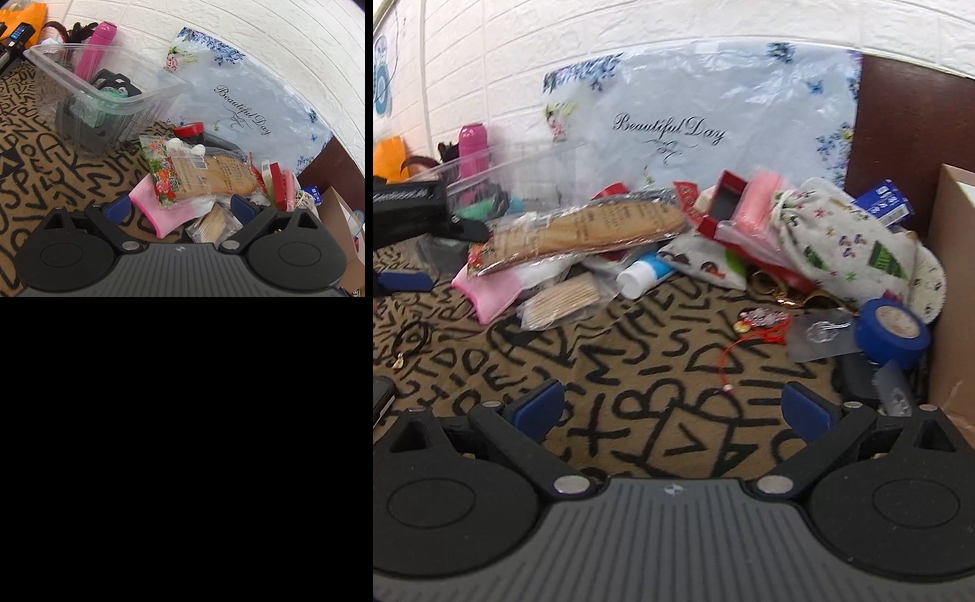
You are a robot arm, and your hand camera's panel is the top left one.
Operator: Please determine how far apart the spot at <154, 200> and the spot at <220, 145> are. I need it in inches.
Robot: Straight line: 8 inches.
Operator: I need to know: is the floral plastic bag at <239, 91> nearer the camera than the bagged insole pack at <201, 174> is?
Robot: No
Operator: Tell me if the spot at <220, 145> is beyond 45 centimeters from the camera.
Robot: No
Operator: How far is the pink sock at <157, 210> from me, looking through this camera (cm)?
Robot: 19 centimeters from the camera.
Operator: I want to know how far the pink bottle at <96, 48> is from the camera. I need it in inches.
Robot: Its depth is about 11 inches.
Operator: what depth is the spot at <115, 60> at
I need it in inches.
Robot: 16 inches.
